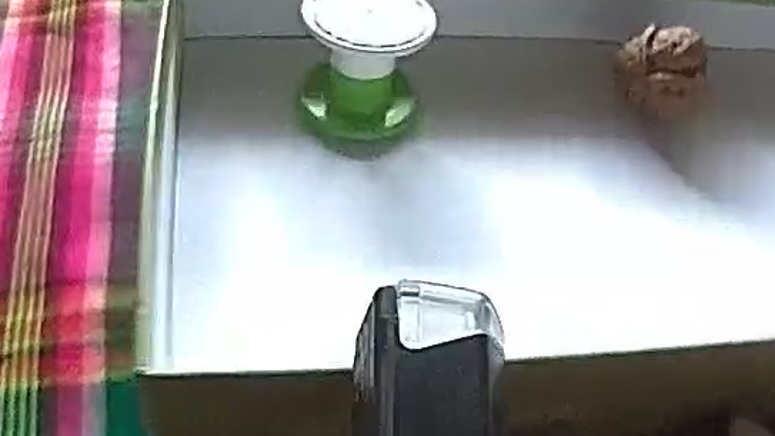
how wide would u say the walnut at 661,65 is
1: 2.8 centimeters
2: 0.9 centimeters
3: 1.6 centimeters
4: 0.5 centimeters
1
